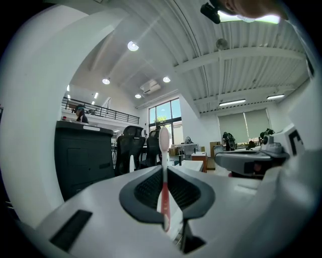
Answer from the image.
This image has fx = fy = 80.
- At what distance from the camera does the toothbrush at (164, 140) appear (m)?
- Looks like 0.10 m.
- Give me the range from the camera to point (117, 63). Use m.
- About 3.34 m.
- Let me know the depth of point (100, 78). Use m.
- Roughly 3.92 m.
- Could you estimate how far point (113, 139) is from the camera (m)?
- About 5.30 m from the camera.
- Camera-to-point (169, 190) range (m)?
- Roughly 0.09 m.
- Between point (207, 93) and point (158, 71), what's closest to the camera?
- Point (207, 93) is nearer.
